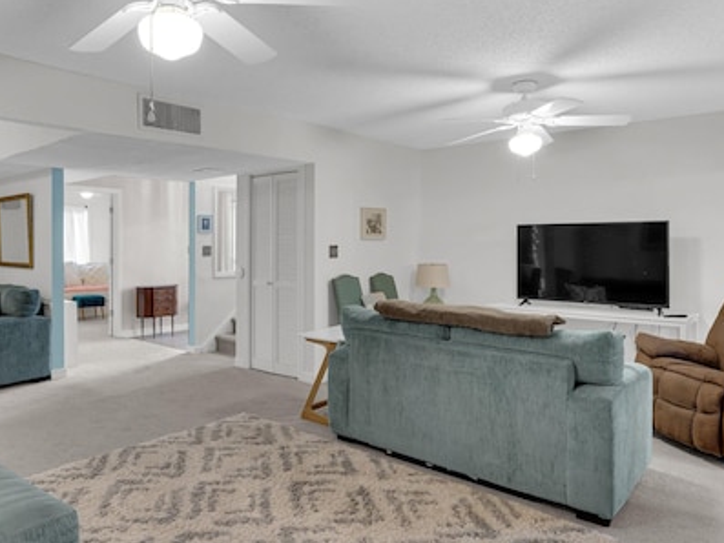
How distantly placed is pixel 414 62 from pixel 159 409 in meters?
3.15

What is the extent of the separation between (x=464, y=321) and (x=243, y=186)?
3464 mm

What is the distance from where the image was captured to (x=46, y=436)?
141 inches

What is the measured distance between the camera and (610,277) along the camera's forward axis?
5.32 metres

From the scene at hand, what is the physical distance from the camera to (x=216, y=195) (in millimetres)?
7002

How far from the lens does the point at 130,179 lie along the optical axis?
7.66m

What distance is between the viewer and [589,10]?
2837 millimetres

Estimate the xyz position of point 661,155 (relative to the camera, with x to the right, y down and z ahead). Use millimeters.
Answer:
(2549, -1022, 5282)

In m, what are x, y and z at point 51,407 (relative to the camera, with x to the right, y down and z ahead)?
(-2.49, 1.10, 4.22)

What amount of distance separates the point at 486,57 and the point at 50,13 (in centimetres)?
245

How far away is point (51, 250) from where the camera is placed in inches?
200

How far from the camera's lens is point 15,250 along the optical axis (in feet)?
18.0

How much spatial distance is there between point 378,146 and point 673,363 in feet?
10.8

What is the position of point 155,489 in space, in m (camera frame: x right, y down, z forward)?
(-1.08, 1.14, 2.84)

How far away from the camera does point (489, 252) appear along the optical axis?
6.17 m

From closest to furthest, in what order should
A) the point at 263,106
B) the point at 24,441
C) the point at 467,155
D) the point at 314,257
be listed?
the point at 24,441, the point at 263,106, the point at 314,257, the point at 467,155

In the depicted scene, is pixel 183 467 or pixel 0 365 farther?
pixel 0 365

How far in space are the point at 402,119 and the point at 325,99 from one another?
952 millimetres

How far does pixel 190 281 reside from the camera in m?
6.55

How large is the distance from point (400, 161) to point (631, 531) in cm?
432

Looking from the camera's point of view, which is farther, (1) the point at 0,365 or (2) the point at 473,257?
(2) the point at 473,257

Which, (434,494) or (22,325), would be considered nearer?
(434,494)

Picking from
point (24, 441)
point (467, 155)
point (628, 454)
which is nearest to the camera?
point (628, 454)
